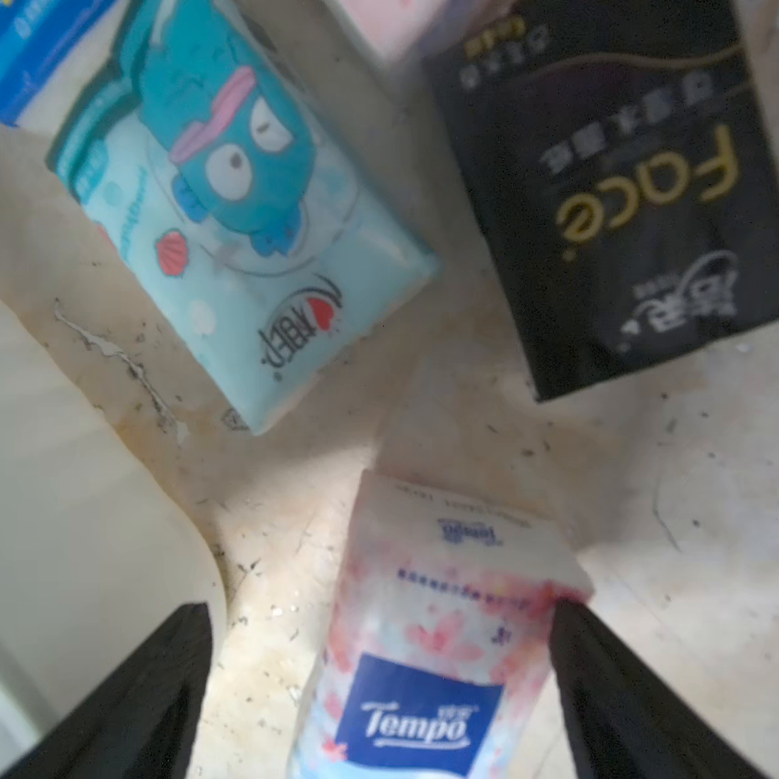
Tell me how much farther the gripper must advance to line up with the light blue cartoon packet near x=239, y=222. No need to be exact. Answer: 2 cm
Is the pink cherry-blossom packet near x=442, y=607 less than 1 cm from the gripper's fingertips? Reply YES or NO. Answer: NO
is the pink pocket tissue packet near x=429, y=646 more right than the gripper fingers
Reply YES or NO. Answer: YES
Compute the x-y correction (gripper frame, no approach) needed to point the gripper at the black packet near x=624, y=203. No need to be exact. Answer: 4 cm to the right; 8 cm up
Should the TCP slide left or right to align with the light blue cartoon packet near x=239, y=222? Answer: Left
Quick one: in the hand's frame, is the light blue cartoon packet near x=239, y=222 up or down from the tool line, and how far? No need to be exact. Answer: 8 cm up
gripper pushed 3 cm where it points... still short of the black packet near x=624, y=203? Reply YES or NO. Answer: NO
